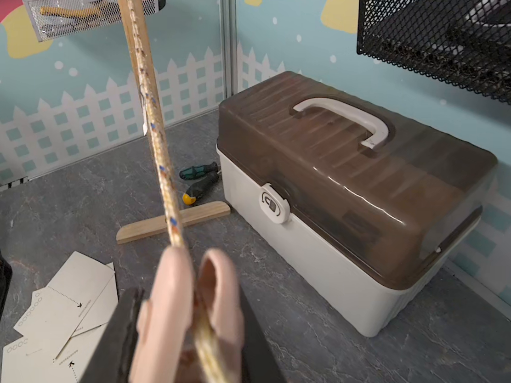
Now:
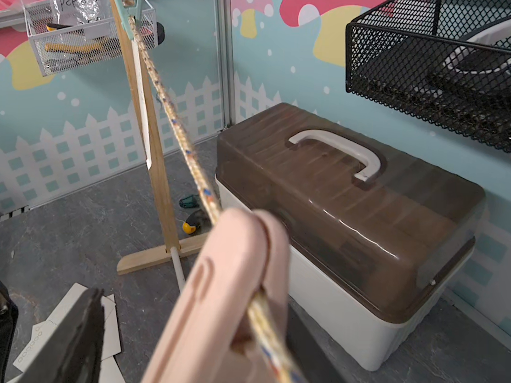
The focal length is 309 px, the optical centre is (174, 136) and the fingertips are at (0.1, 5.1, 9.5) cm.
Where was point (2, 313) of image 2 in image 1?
out of view
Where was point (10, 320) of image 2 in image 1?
[2, 279]
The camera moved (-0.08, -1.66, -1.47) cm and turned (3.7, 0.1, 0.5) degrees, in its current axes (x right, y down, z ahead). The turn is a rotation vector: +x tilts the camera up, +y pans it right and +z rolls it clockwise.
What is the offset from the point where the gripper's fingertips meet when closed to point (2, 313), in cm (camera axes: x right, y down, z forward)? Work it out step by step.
In image 1: out of view, so can't triangulate
Estimated depth ≈ 21.4 cm
Right of the camera ≈ -12.0 cm
Down from the camera ≈ 11.5 cm
From the fingertips = (right, down, depth) - fingertips = (-12.0, 11.5, 21.4) - (0.1, 5.1, 9.5) = (-12.1, 6.4, 11.9) cm
Between the fingers? no
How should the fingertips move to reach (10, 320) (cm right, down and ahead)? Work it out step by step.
In image 1: (2, 279)
Lens distortion: small, but non-square pixels can throw off triangulation
Estimated depth ≈ 21.7 cm
Right of the camera ≈ -11.6 cm
Down from the camera ≈ 12.1 cm
From the fingertips = (right, down, depth) - fingertips = (-11.6, 12.1, 21.7) - (0.1, 5.1, 9.5) = (-11.7, 7.0, 12.2) cm
Between the fingers? no
